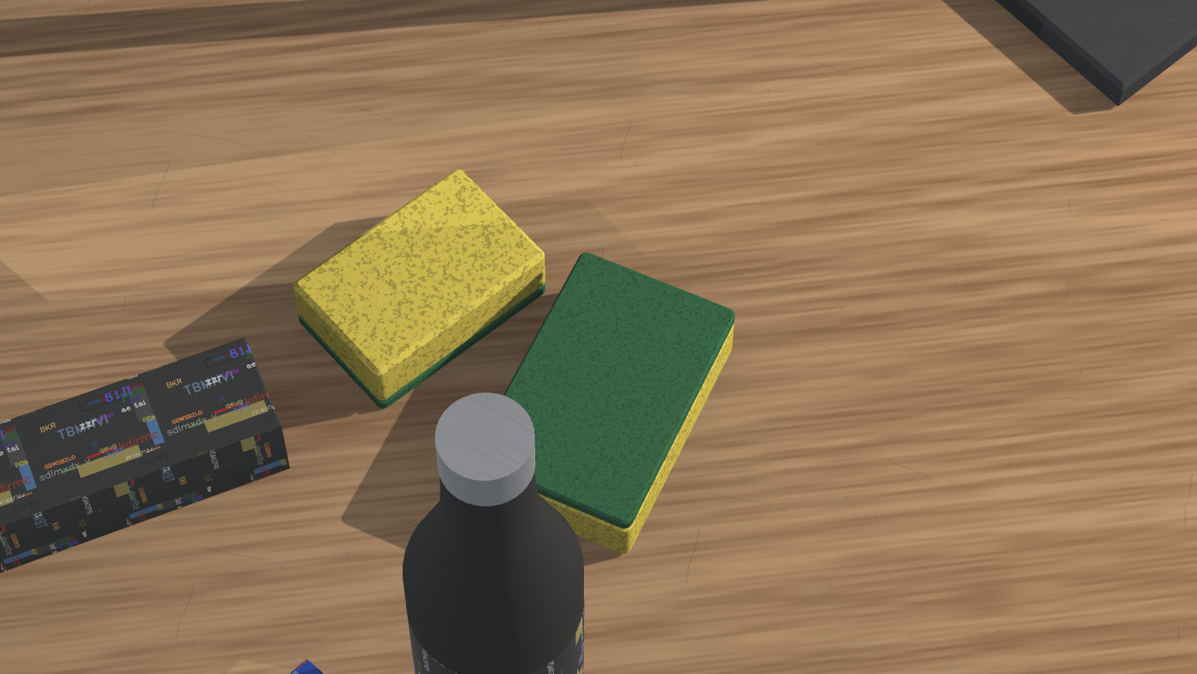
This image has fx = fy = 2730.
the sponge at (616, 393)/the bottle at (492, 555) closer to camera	bottle
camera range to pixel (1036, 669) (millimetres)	1033
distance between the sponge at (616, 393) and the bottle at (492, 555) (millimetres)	212
